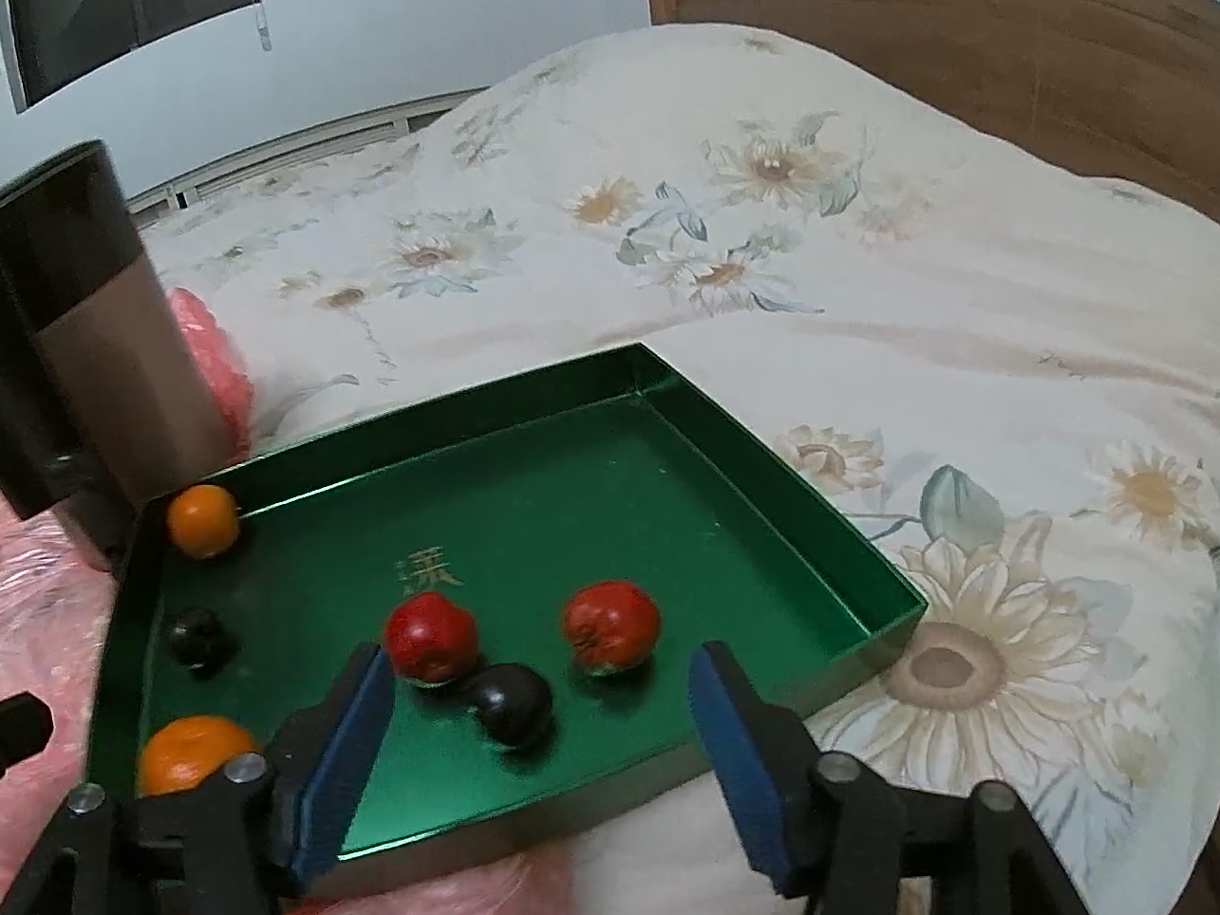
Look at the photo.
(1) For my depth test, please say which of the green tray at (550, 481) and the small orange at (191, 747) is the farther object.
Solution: the green tray
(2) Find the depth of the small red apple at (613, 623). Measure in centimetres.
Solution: about 18.5 cm
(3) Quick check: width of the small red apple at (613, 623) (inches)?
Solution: about 1.2 in
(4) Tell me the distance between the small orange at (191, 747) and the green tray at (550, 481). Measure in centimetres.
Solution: about 19.9 cm
